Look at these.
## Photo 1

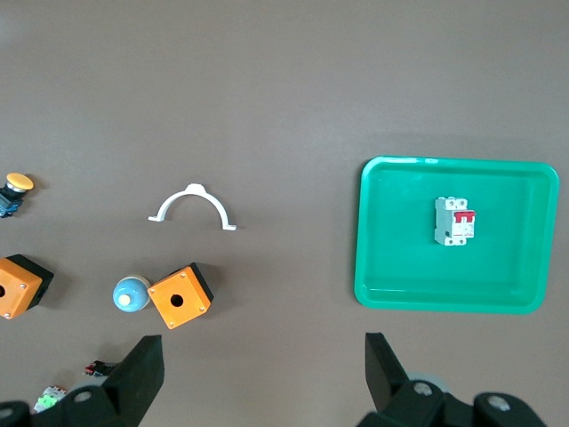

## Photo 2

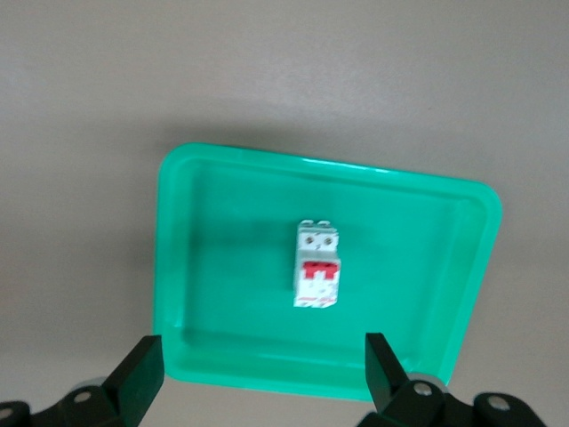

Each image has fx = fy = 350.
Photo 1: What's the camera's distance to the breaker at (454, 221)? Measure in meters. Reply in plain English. Around 0.541 meters.
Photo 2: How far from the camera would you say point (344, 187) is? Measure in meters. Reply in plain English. I'd estimate 0.354 meters.
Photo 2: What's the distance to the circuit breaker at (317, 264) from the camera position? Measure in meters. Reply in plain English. Approximately 0.302 meters.
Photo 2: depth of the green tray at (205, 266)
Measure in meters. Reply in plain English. Depth: 0.376 meters.
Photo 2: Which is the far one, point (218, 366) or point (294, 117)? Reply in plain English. Point (218, 366), by depth.
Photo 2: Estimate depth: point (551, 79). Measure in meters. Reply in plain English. Close to 0.328 meters.
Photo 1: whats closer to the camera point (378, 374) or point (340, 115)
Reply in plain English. Point (378, 374) is nearer the lens.
